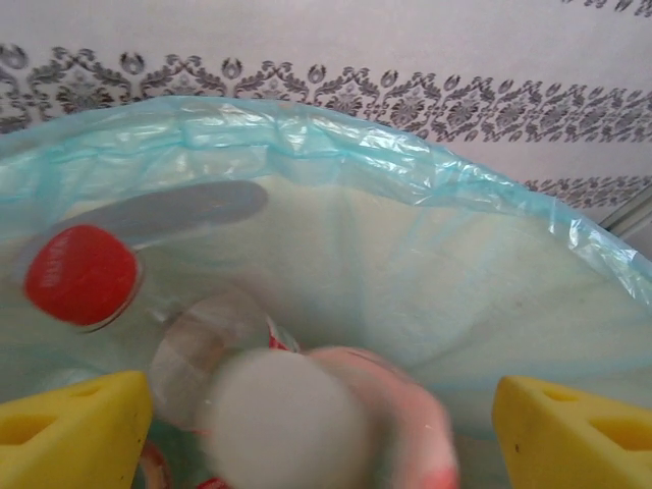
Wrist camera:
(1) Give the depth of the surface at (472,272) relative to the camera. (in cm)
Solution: 17 centimeters
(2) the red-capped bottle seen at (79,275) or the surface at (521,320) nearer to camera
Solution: the red-capped bottle seen at (79,275)
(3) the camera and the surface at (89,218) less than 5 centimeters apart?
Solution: no
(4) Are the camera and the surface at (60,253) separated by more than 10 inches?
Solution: no
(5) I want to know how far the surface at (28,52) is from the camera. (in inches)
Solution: 8 inches
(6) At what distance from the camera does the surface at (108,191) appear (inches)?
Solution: 5 inches
